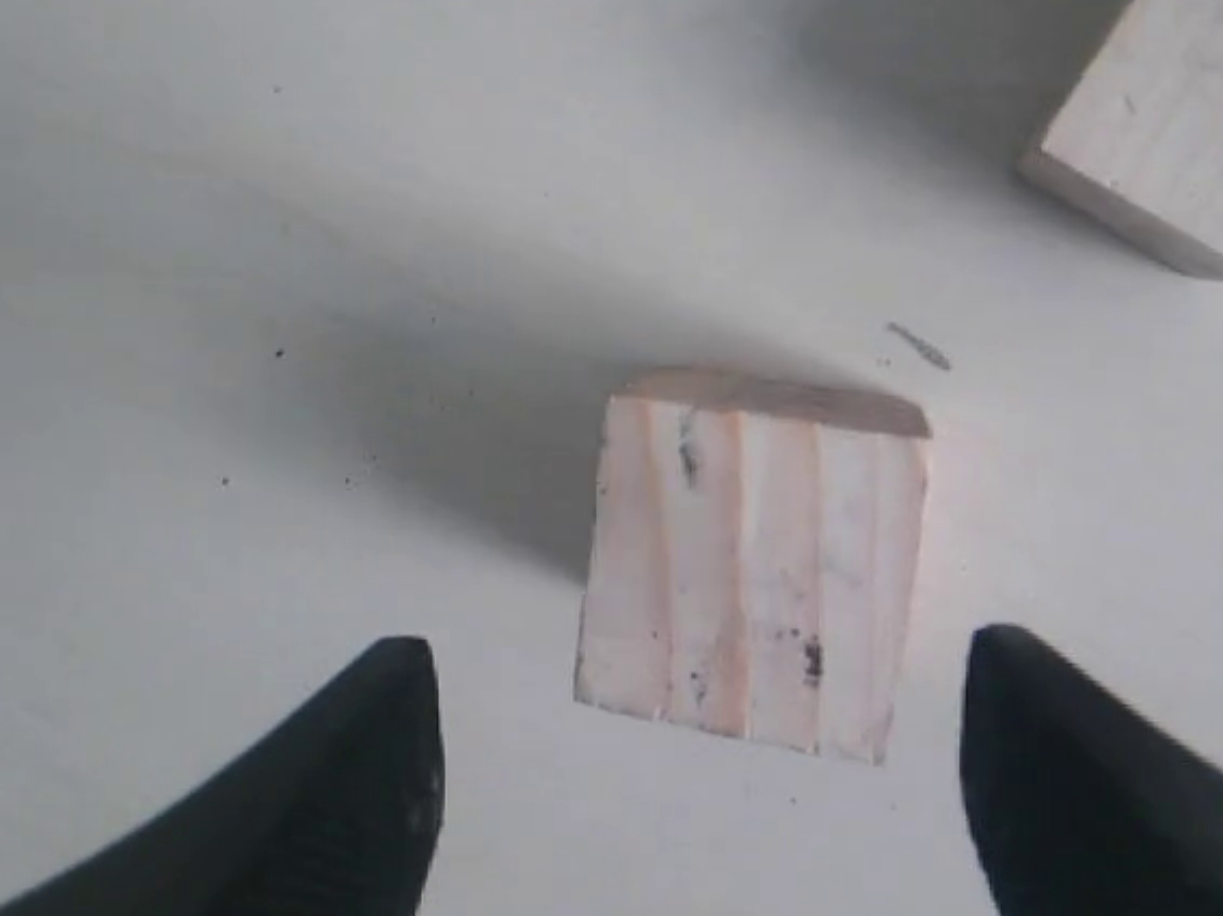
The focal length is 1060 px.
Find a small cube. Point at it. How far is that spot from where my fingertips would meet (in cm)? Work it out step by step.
Where the fingertips would meet: pixel (701, 714), depth ≈ 12.0 cm
Small cube: pixel (750, 584), depth ≈ 16.0 cm
Forward = object depth - fingertip depth = 16.0 - 12.0 = 4.0 cm
Right of the fingertips ≈ 0.8 cm
Down from the fingertips ≈ -0.8 cm
Distance = sqrt(forward^2 + right^2 + down^2) = sqrt(4.0^2 + 0.8^2 + (-0.8)^2) = 4.2 cm
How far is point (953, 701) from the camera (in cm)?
20.7
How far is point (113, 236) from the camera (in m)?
0.23
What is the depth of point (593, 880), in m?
0.23
